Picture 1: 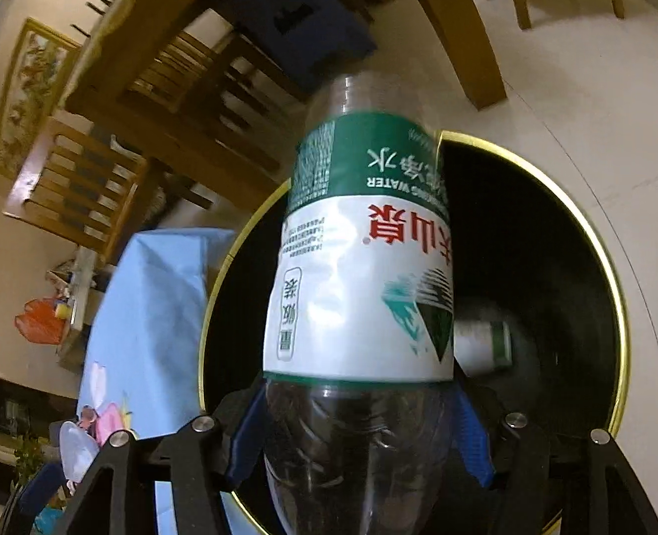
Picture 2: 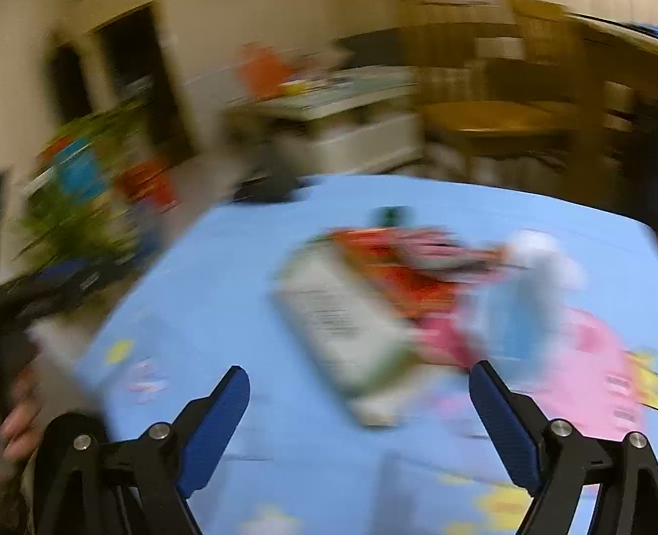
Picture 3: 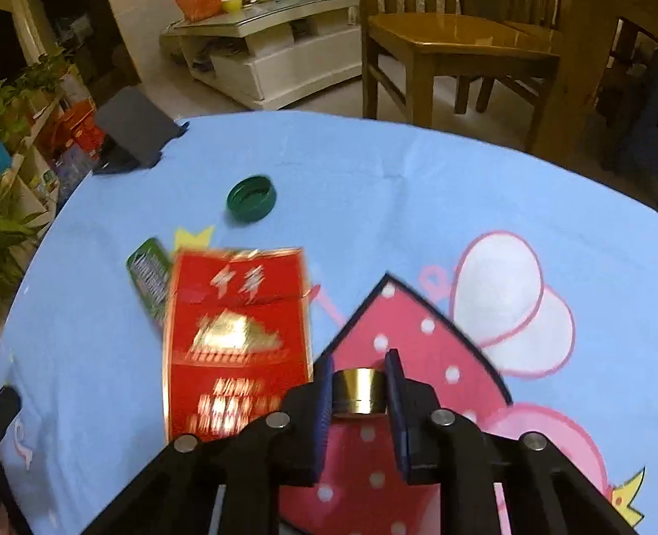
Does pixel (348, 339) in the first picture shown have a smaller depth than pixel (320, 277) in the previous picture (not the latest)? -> Yep
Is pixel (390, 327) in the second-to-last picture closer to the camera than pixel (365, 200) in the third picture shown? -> Nope
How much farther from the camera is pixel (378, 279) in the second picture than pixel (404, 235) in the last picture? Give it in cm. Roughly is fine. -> 8 cm
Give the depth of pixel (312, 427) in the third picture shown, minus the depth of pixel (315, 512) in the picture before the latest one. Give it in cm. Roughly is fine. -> -6 cm
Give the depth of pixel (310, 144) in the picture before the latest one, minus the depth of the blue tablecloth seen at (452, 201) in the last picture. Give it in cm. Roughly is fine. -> 114 cm
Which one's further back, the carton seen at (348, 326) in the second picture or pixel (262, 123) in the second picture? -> Pixel (262, 123) in the second picture
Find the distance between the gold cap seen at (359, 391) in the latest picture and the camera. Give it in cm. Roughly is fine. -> 10 cm
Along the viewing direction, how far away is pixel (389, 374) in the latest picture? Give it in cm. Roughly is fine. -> 10 cm
